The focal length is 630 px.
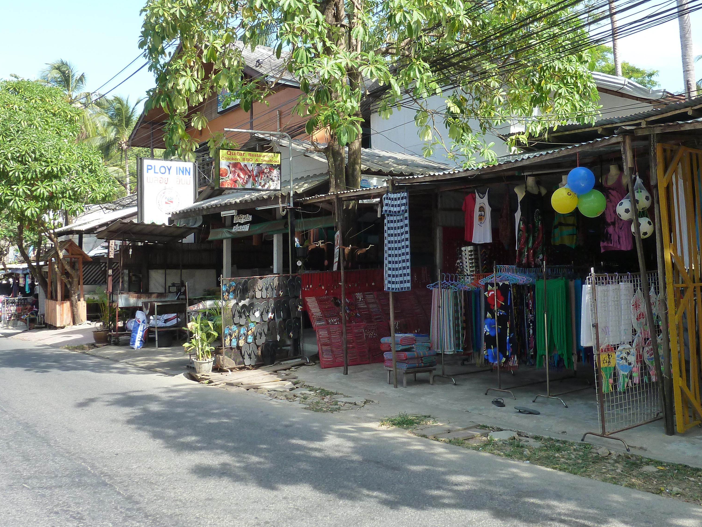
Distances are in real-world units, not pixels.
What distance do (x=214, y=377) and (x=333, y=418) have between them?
3983mm

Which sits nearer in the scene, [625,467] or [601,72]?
[625,467]

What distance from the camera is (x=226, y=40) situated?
37.6ft

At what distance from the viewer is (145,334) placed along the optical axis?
16.6 m

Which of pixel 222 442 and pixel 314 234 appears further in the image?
pixel 314 234

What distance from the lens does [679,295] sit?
263 inches

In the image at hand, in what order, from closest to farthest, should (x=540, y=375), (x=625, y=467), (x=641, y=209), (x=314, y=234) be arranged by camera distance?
(x=625, y=467)
(x=641, y=209)
(x=540, y=375)
(x=314, y=234)

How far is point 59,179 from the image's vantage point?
19606mm

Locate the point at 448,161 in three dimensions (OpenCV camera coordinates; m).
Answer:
(2.94, -3.05, 18.60)

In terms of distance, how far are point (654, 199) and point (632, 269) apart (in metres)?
3.20

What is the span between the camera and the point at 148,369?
13348 millimetres

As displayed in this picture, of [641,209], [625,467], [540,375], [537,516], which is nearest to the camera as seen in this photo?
[537,516]

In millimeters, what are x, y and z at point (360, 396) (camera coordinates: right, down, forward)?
(153, 2018, 9676)

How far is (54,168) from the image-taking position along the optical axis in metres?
19.3

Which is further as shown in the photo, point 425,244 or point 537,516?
point 425,244

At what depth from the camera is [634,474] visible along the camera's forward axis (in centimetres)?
570

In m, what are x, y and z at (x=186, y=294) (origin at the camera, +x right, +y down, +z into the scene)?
(-4.27, 0.81, 16.74)

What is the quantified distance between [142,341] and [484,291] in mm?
10192

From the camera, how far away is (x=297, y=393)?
33.4ft

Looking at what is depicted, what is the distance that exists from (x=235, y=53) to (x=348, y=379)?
6.29 m

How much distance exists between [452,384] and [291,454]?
13.7 feet

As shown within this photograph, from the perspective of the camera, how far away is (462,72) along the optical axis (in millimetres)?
13023

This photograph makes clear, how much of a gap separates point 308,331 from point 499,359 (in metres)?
8.86
